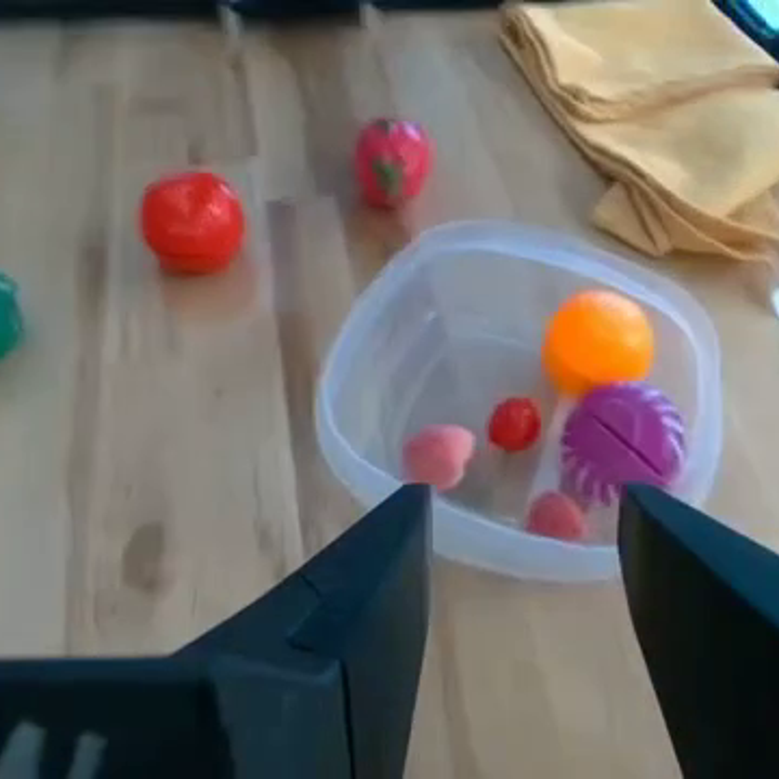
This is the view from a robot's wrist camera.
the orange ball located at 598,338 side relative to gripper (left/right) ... right
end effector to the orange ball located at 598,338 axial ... 23 centimeters
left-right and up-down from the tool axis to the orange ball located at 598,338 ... right 5 centimeters, then down 4 centimeters
